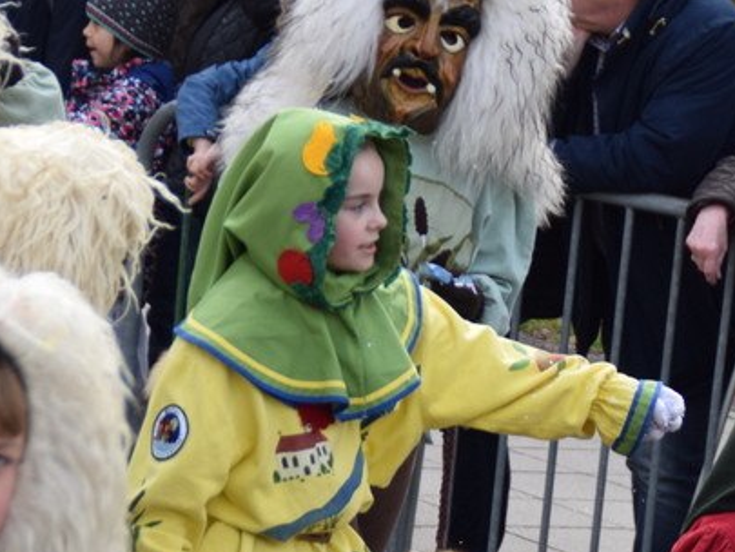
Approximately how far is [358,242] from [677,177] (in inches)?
92.6

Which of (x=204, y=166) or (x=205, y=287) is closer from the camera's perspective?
(x=205, y=287)

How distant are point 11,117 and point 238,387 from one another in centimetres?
116

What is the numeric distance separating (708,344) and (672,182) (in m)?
0.48

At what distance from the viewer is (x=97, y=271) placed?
3.99 m

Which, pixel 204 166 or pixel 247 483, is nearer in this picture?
pixel 247 483

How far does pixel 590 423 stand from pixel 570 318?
89.5 inches

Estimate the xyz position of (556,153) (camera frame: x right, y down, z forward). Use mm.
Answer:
(537, -348, 6240)

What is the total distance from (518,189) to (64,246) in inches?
70.4

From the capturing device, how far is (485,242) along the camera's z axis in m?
5.40

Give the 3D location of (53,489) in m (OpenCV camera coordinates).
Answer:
(-0.39, 0.27, 2.73)

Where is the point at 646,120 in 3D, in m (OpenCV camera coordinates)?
(0.79, -0.44, 6.22)

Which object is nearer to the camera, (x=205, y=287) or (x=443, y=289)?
(x=205, y=287)

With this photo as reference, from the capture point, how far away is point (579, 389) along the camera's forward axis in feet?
13.9

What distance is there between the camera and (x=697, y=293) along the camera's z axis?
6230 mm

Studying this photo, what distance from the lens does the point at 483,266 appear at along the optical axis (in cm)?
541

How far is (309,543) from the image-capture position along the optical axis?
13.2 feet

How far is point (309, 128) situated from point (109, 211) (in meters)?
0.40

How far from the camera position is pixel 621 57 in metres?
6.34

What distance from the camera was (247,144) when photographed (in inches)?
163

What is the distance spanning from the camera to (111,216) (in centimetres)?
401
